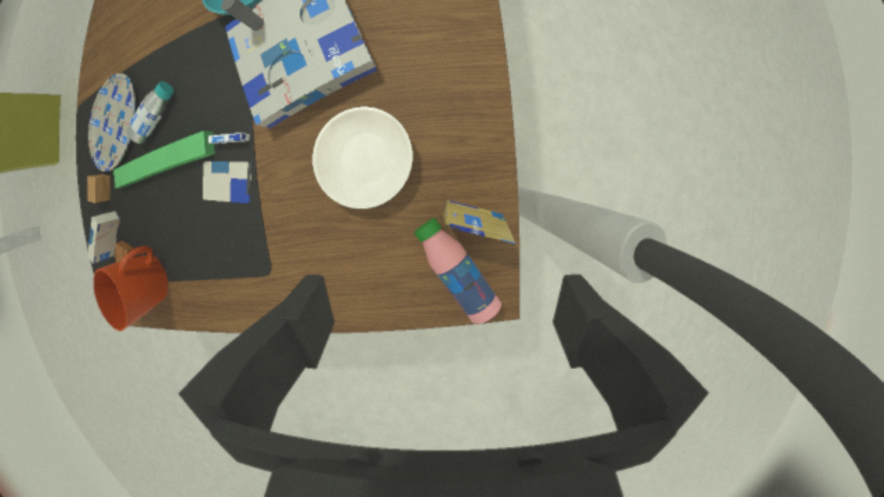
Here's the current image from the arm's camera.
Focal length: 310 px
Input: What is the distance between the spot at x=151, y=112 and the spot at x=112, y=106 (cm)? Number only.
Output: 18.1
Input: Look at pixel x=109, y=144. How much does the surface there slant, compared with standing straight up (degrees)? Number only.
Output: 90
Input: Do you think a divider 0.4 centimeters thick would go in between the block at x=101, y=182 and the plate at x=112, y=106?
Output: Yes
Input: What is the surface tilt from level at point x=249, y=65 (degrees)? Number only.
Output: 0
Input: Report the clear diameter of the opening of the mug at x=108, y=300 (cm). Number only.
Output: 9.5
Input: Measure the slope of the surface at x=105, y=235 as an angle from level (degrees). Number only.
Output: 90
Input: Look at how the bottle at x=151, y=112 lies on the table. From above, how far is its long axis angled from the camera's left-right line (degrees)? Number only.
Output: 38
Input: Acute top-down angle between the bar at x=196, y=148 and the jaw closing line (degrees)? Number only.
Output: 5
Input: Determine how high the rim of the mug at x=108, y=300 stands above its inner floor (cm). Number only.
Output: 10.9
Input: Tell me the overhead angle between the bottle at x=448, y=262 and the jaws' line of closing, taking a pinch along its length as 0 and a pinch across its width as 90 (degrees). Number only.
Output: 56
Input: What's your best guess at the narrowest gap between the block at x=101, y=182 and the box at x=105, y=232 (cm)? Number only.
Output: 2.9
